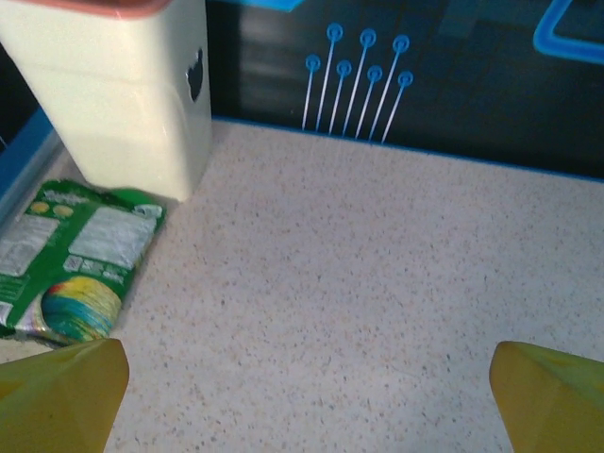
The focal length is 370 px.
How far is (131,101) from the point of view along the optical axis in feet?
0.952

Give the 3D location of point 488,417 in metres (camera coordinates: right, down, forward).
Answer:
(0.156, 0.161, 0.305)

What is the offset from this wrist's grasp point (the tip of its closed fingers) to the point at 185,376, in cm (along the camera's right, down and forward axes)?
(-9.6, 8.7, 20.3)

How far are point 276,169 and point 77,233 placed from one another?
216 mm

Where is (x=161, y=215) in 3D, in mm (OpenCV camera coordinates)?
(-140, -10, 365)

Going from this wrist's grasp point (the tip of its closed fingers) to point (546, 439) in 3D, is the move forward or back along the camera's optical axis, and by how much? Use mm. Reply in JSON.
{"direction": "back", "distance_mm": 20}

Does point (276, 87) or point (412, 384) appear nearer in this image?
point (412, 384)

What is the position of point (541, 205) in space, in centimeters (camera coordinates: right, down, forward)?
(30.0, -2.6, 45.6)

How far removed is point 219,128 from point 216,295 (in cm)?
22.9

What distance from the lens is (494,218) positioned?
433 mm

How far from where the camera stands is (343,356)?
0.320 m

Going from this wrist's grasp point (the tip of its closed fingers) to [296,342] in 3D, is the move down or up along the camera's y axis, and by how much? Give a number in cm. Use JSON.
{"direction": "down", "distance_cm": 6.8}

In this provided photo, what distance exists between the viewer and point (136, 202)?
36.9cm

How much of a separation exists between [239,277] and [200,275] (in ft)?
0.120

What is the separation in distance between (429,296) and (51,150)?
44.5 cm

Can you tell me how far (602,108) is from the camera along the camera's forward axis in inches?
17.01

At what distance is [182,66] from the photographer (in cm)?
29.9

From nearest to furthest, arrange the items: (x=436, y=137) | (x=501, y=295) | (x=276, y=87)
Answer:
(x=501, y=295)
(x=276, y=87)
(x=436, y=137)

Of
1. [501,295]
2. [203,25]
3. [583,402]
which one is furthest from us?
[501,295]

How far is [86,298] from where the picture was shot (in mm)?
300

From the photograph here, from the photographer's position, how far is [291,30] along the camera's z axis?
0.399 meters

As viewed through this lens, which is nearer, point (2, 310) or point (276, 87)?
point (2, 310)

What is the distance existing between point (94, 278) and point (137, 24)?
20.3 centimetres

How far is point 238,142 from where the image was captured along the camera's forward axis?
0.456 m

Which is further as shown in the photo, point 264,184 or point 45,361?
point 264,184

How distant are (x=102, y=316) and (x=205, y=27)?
267 millimetres

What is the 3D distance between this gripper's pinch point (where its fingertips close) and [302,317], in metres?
0.248
